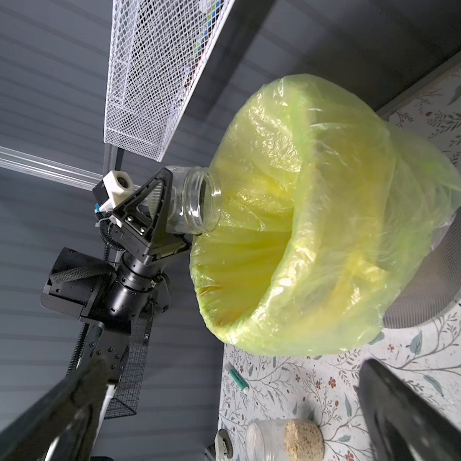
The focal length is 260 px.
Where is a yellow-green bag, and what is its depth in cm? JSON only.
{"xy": [341, 191], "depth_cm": 17.7}
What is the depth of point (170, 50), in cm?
40.1
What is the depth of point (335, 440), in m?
0.433
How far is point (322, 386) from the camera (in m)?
0.479
